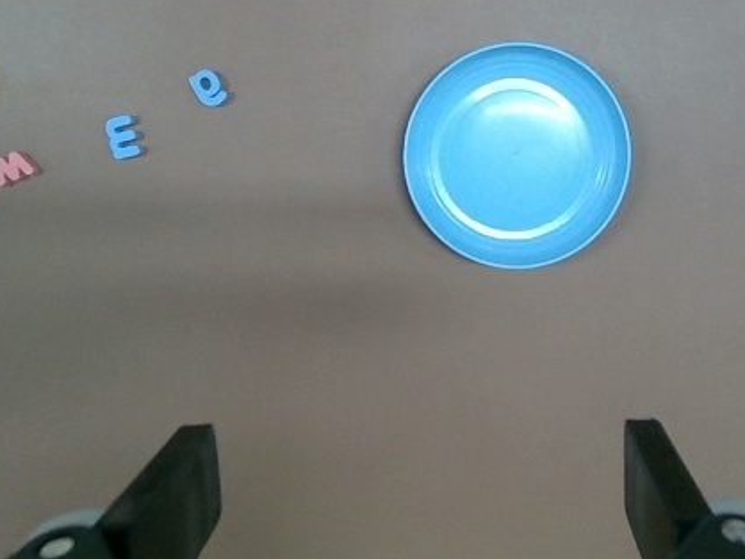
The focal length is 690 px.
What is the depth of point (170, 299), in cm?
63.0
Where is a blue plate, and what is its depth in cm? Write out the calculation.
Location: (519, 143)
Endpoints: (403, 155), (630, 155)
Apparent size = 630 - 403 = 227 px
Real size ~ 19.8 cm
Depth = focal length * real size / apparent size = 690 * 19.8 / 227 = 60.2 cm
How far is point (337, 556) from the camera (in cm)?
65.8
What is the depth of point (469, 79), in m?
0.60
